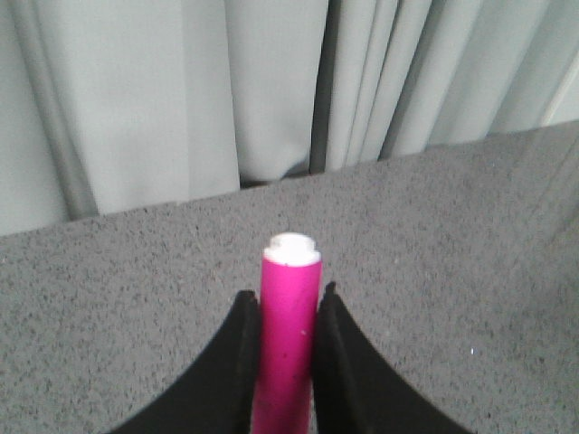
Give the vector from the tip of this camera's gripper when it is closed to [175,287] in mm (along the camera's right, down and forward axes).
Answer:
(-81, 29, 201)

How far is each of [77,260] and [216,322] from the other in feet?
0.368

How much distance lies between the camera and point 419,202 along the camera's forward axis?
0.454 m

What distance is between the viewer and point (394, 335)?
12.47 inches

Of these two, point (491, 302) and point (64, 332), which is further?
point (491, 302)

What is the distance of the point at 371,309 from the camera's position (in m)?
0.332

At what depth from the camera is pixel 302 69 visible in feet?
1.380

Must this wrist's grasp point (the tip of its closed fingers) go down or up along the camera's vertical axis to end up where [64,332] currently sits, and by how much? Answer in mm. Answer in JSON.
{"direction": "down", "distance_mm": 49}

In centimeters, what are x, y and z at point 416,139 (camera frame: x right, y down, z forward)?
(15.3, -7.2, 54.1)

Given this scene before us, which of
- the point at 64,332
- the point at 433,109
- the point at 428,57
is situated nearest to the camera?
the point at 64,332

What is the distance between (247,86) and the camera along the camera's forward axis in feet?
1.342

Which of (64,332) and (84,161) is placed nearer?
(64,332)

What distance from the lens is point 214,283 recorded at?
326 mm

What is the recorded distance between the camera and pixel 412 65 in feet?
1.621

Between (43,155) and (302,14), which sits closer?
(43,155)

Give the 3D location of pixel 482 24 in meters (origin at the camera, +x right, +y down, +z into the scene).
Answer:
(0.214, -0.194, 0.500)

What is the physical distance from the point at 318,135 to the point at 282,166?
56mm

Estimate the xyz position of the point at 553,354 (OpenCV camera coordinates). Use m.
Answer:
(0.190, 0.113, 0.326)

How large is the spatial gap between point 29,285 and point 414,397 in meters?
0.300

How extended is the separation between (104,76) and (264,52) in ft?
0.474

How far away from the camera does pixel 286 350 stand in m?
0.101

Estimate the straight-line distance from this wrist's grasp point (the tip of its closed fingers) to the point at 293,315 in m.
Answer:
0.018

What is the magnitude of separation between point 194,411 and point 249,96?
1.232ft

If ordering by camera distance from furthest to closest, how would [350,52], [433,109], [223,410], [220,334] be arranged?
1. [433,109]
2. [350,52]
3. [220,334]
4. [223,410]

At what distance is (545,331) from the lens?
343mm

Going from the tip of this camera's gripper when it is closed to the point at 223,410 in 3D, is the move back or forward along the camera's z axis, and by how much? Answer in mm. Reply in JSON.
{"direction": "back", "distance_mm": 51}

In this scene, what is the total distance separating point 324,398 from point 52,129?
31.5 cm
